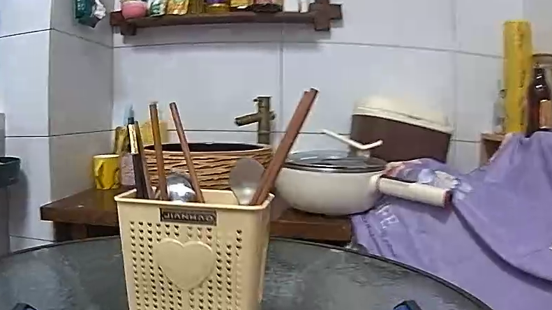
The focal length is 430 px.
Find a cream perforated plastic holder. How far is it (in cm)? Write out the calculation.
Pixel: (192, 260)
Endpoints: (124, 267), (263, 278)
Apparent size = sqrt((263 - 124)^2 + (278 - 267)^2) = 139 px
Real size: about 13.6 cm
Depth = focal length * real size / apparent size = 430 * 13.6 / 139 = 42.1 cm
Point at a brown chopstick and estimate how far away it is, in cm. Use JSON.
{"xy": [297, 121], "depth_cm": 38.7}
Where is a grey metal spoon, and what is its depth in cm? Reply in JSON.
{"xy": [247, 174], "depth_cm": 41.2}
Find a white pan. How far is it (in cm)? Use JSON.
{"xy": [317, 181], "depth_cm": 94.3}
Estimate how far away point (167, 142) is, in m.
1.464
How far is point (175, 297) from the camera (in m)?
0.404
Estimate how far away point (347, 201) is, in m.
0.943
